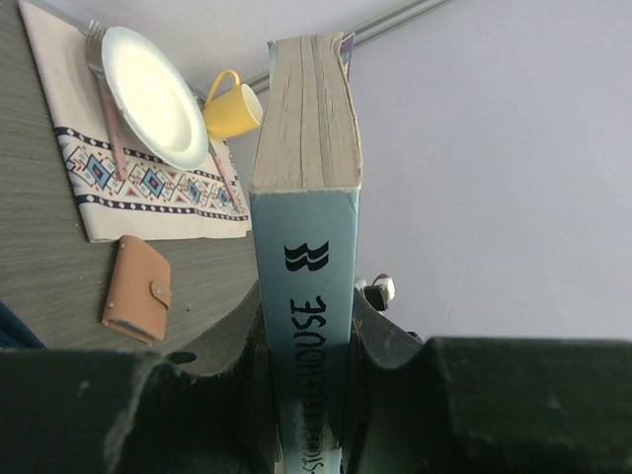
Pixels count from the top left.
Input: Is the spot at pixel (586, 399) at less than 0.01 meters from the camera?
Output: No.
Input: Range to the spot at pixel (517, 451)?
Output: 0.029 meters.
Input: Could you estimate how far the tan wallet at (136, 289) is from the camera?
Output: 0.417 meters.
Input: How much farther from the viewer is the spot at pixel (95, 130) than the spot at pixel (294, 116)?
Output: 0.373 meters.
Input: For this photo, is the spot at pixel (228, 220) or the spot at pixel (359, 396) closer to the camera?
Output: The spot at pixel (359, 396).
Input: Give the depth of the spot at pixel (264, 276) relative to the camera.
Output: 0.077 meters.
